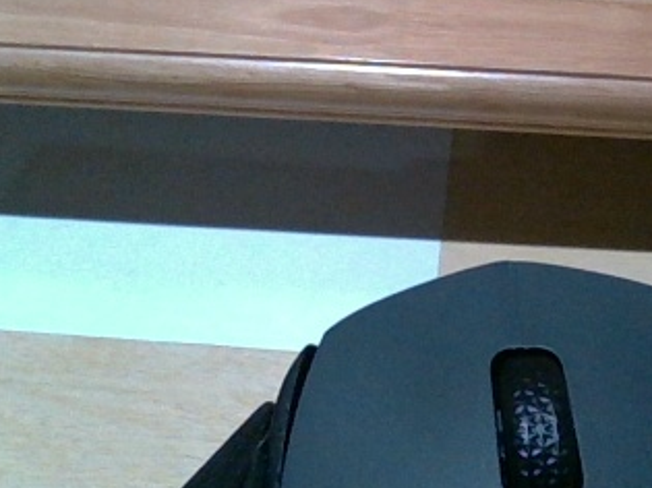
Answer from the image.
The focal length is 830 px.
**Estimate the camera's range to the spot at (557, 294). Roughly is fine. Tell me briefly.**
The spot at (557, 294) is at a depth of 4 in.

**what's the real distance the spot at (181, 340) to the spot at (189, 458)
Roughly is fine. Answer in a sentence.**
Between the spot at (181, 340) and the spot at (189, 458), the distance is 2 in.

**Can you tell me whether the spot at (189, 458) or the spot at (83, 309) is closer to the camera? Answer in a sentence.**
Depth-wise, of the spot at (189, 458) and the spot at (83, 309), the nearer is the spot at (189, 458).

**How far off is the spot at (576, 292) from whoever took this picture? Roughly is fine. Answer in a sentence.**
The z-distance from the camera to the spot at (576, 292) is 4 in.

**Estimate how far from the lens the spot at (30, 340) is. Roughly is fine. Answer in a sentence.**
From the viewpoint of this photo, the spot at (30, 340) is 12 in away.

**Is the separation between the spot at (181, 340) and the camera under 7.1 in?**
No.

